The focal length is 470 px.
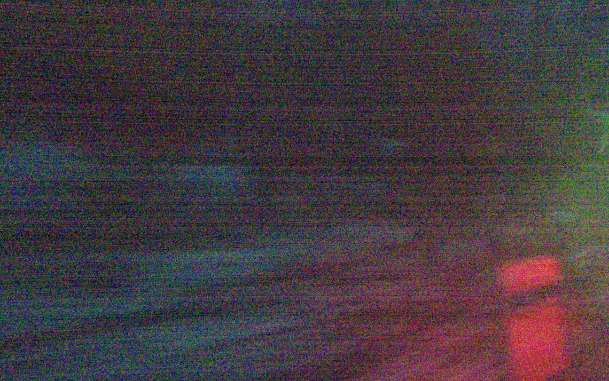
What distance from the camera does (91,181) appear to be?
184 inches

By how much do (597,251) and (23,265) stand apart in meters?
7.87

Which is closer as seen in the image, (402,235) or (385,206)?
(402,235)

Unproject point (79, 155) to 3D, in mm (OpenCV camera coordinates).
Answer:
(-2318, -337, 4909)

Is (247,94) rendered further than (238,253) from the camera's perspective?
Yes

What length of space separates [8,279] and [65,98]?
1.69 m

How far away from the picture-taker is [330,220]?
5114 millimetres

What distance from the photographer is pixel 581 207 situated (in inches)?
355

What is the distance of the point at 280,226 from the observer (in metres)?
4.82

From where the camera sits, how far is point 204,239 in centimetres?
403

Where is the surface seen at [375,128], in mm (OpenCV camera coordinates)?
(1391, -1154, 9064)

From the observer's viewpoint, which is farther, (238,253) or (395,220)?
(395,220)

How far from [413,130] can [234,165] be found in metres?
3.08

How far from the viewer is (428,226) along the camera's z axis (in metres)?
5.73

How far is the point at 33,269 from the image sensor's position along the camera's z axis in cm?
299

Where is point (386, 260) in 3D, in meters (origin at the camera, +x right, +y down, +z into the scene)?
(0.82, 0.68, 4.60)

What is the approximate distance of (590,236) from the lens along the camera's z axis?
7714 mm

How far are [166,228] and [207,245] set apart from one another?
0.37 meters

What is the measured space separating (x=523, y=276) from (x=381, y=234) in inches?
77.3

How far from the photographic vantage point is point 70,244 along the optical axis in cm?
331

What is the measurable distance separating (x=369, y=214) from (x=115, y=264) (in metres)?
3.73

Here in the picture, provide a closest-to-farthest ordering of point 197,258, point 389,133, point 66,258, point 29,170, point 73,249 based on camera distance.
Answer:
point 66,258, point 73,249, point 197,258, point 29,170, point 389,133

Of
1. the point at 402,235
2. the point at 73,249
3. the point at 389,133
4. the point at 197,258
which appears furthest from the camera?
the point at 389,133
